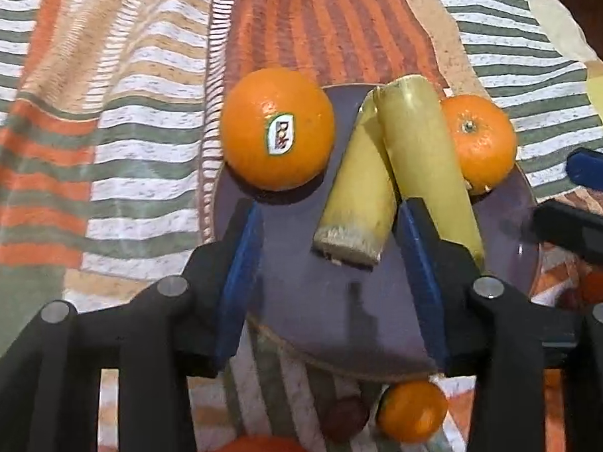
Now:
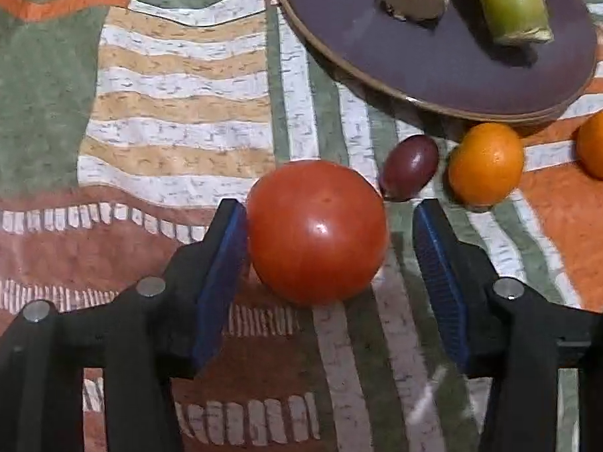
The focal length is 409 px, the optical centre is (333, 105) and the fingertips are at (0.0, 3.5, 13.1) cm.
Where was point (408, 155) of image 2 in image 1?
[346, 412]
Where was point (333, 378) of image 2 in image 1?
out of view
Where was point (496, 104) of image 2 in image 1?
[427, 354]
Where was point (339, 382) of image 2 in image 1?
out of view
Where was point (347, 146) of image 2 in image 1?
[290, 403]
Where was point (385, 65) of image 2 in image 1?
[322, 325]
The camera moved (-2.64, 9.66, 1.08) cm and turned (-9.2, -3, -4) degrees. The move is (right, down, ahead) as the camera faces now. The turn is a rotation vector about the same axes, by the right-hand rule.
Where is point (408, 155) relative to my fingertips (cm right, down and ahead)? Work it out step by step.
In image 1: (346, 412)
Lens distortion: too large to triangulate
Estimated depth ≈ 15.4 cm
Right of the camera = (x − centre x) × depth / focal length = (408 − 333) × 15.4 / 409 = 2.8 cm
Down from the camera = (y − centre y) × depth / focal length = (155 − 105) × 15.4 / 409 = 1.9 cm
Offset = (right, down, depth) − fingertips = (2.8, 1.9, 15.4) − (0.0, 3.5, 13.1) = (2.8, -1.6, 2.3) cm
Would the fingertips close on that exact spot? no
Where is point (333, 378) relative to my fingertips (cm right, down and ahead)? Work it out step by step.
In image 1: out of view, so can't triangulate
Estimated depth ≈ 11.2 cm
Right of the camera ≈ 0.0 cm
Down from the camera ≈ 8.9 cm
Offset = (right, down, depth) − fingertips = (0.0, 8.9, 11.2) − (0.0, 3.5, 13.1) = (0.0, 5.4, -1.9) cm
Would the fingertips close on that exact spot? no
